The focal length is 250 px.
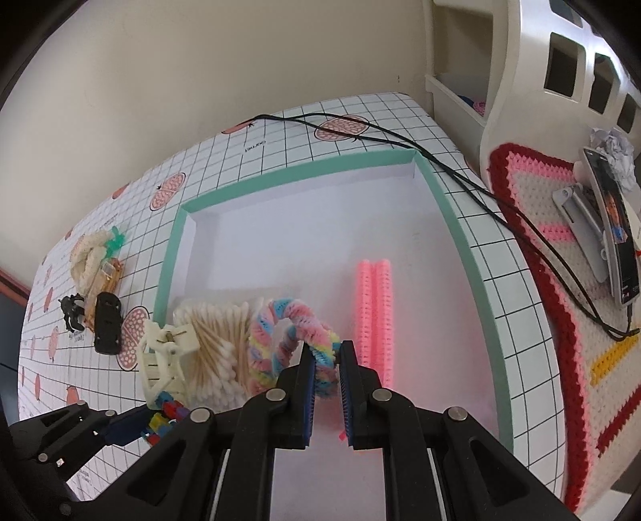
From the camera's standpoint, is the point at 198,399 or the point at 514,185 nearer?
the point at 198,399

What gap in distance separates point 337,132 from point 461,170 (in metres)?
0.144

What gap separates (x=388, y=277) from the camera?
146 millimetres

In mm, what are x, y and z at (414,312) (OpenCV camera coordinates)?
(56, 20, 151)

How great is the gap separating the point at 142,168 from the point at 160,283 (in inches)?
17.37

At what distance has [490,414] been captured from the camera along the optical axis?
112 millimetres

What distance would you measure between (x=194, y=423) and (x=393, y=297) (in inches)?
5.28

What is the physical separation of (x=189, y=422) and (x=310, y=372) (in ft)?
0.172

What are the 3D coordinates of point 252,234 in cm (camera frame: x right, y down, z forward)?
(-6.4, -4.1, 20.3)

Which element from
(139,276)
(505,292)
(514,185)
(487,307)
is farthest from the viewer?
(139,276)

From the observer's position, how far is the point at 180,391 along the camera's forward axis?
124 mm

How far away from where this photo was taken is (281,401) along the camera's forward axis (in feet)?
0.248

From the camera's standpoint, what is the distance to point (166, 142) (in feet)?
1.214

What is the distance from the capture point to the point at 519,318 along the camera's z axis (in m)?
0.134

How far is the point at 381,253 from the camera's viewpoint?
0.173 meters

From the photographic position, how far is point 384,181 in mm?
201
